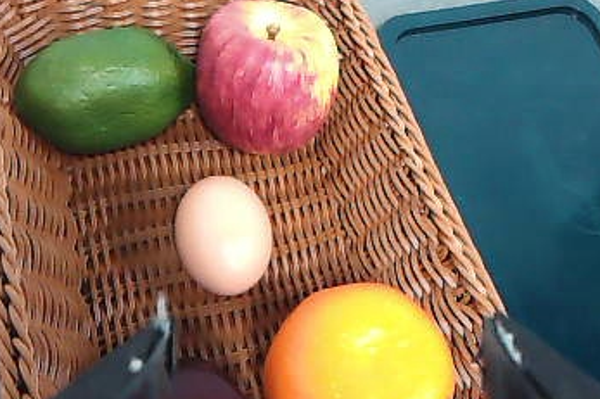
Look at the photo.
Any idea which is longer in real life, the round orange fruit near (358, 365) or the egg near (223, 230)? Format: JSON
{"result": "round orange fruit"}
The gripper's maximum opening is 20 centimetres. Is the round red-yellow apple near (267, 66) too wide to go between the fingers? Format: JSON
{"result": false}
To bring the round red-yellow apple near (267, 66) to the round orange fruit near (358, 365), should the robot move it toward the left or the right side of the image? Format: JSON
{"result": "right"}
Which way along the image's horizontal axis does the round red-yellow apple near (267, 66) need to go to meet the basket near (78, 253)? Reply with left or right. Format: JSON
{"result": "left"}
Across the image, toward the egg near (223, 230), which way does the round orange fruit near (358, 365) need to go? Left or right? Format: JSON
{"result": "left"}
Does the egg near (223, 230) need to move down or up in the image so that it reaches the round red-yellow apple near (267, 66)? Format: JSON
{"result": "up"}
